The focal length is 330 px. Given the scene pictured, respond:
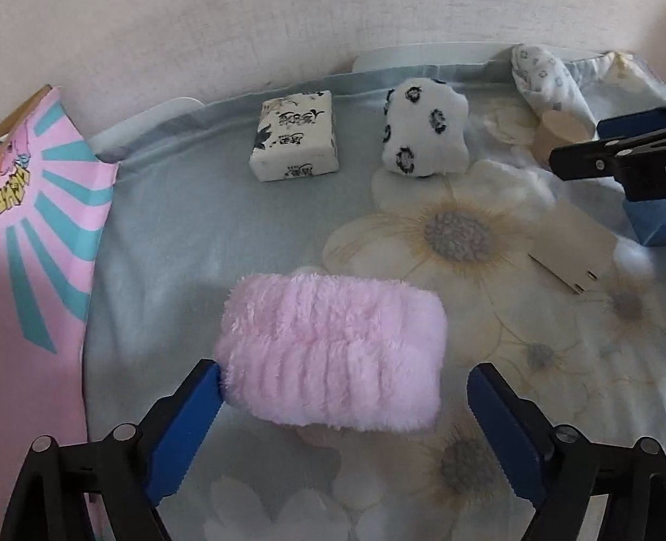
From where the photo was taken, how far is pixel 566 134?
15.9cm

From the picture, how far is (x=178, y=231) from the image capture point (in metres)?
0.192

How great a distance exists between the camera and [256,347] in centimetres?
11.1

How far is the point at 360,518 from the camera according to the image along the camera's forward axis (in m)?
0.104

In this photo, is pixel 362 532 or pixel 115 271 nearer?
pixel 362 532

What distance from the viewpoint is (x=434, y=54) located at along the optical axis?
0.203 meters

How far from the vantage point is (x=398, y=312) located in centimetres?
11.3

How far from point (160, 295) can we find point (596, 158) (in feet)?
0.781

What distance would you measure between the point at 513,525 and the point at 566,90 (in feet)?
0.861

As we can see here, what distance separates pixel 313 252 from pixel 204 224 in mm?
74

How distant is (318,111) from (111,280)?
167mm

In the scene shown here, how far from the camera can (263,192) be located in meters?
0.197

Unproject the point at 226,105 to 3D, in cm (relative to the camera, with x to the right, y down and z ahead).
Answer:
(-7.9, -12.3, 21.7)

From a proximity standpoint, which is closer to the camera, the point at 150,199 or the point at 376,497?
the point at 376,497

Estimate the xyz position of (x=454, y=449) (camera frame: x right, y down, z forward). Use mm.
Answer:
(49, 71, 114)

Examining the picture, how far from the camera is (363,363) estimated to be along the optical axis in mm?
105

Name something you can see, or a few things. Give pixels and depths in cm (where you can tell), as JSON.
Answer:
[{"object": "bed", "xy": [174, 247], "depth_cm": 18.6}, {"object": "small white pack", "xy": [295, 136], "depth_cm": 18.5}, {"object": "fluffy pink band", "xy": [330, 350]}]
